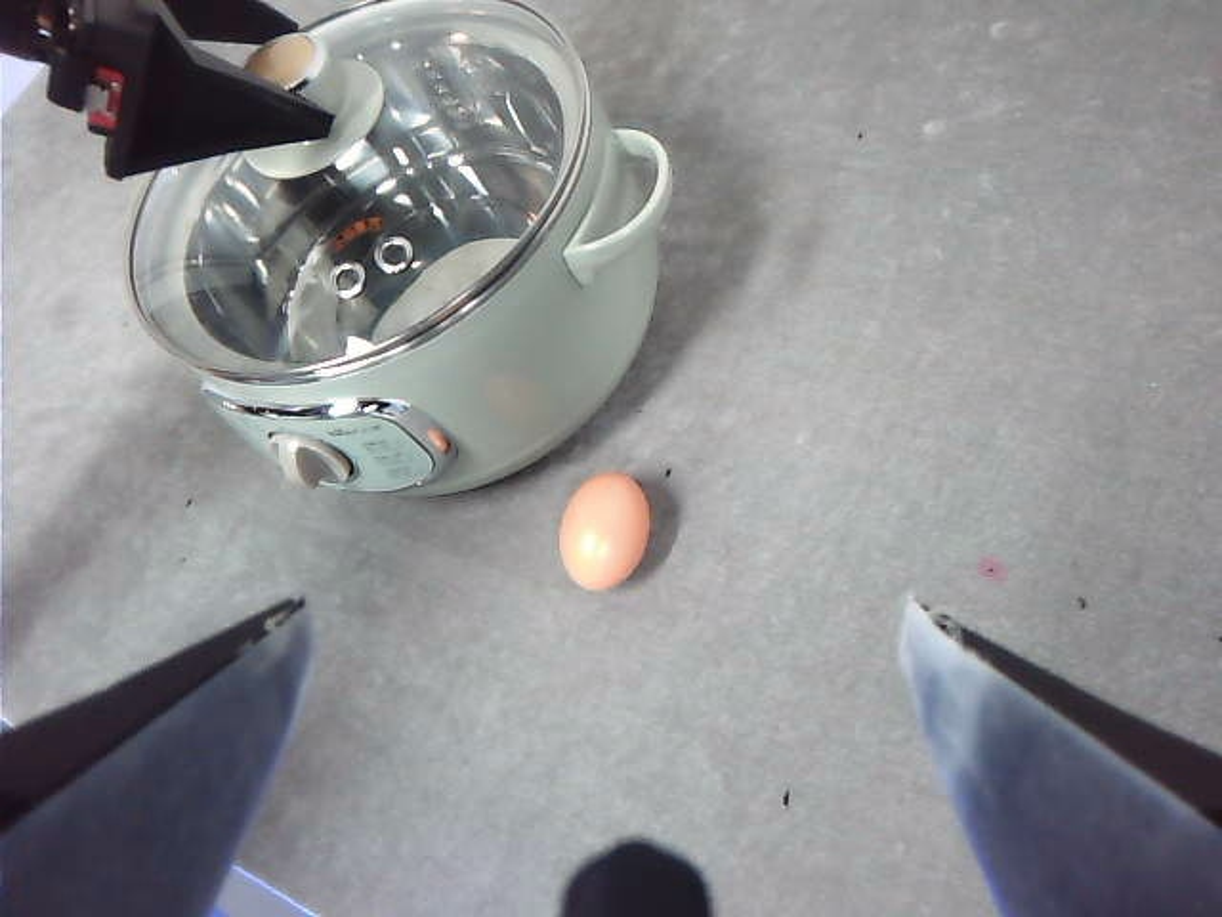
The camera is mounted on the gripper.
(1) Before I do anything, I need to know how wide the egg at (606, 533) is.
[1] 0.9 in
[2] 1.8 in
[3] 1.2 in
[4] 0.6 in
Solution: 2
(2) In this picture, how far from the camera is the egg at (606, 533)?
[1] 3.3 in
[2] 34.4 in
[3] 15.7 in
[4] 7.1 in
Solution: 3
